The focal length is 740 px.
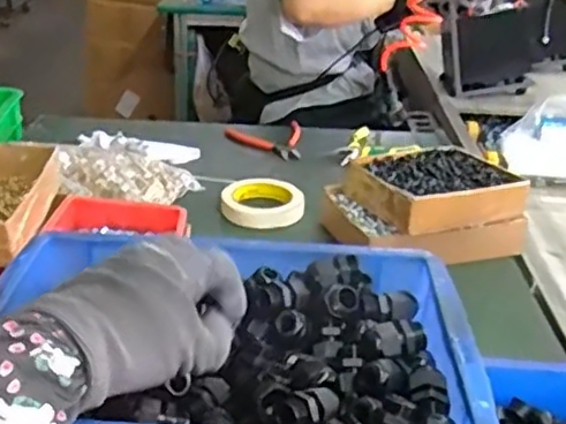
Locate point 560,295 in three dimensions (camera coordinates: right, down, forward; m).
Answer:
(0.307, 0.092, 0.834)

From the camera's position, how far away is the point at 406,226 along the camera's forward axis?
812 mm

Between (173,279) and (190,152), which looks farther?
(190,152)

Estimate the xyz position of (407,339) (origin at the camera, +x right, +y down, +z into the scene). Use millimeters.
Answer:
(75, 77, 453)

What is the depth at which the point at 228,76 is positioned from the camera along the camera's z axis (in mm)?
1948

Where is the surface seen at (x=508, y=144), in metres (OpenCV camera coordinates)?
(0.435, -0.130, 1.452)

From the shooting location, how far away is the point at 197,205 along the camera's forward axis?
99.7 centimetres

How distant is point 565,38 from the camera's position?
174.2 cm

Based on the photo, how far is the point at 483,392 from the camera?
39.9 centimetres

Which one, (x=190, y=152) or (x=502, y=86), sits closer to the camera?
(x=190, y=152)

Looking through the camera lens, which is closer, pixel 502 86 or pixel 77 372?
pixel 77 372

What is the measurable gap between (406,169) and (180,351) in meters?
0.566

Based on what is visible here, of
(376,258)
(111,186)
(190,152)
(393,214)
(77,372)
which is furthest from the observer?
(190,152)

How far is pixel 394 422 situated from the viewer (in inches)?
15.43

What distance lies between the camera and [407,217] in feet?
2.656

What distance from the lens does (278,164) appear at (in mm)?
1147

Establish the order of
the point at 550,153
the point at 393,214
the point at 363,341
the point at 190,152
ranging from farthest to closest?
the point at 550,153
the point at 190,152
the point at 393,214
the point at 363,341

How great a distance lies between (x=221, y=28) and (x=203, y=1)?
0.118m

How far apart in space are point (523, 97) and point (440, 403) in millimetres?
1275

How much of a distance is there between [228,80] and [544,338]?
1365mm

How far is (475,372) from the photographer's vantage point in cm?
41.5

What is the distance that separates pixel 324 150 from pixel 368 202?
327mm

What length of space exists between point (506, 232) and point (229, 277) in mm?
540
